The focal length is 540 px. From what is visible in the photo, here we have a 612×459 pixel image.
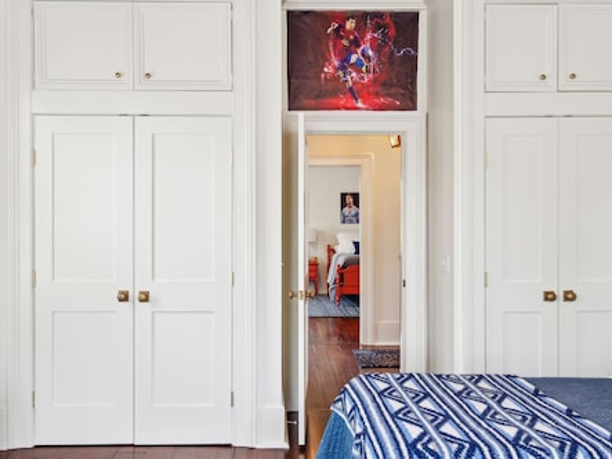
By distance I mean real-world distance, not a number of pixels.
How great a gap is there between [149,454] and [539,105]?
296 cm

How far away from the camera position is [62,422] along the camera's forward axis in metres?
3.11

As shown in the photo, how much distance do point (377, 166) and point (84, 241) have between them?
11.5 ft

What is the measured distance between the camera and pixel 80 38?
3084 millimetres

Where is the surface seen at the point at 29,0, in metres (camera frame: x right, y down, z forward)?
(-1.59, -1.32, 3.06)

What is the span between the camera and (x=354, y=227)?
33.7ft

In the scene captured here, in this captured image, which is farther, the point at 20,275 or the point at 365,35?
the point at 365,35

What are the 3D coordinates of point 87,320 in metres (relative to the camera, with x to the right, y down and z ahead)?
(-1.26, 0.52, 3.11)

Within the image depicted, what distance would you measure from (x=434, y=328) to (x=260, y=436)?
1.32 metres

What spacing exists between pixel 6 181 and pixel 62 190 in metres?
0.32

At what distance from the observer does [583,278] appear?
320 centimetres

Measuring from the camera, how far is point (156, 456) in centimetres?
298

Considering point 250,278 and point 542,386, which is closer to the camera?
point 542,386

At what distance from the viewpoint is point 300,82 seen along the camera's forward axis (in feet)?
12.2

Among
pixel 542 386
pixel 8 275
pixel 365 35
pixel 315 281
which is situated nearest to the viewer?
pixel 542 386

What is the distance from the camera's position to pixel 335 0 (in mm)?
3661

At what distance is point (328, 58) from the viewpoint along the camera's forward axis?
12.1 ft

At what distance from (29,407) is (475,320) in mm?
2615

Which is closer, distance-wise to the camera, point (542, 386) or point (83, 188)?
point (542, 386)

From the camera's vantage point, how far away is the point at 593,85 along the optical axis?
10.5 ft

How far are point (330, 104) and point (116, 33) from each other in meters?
1.44

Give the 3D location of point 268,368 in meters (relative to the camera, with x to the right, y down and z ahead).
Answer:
(-0.22, 0.81, 3.19)

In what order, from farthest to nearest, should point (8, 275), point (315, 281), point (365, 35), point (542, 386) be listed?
point (315, 281) → point (365, 35) → point (8, 275) → point (542, 386)
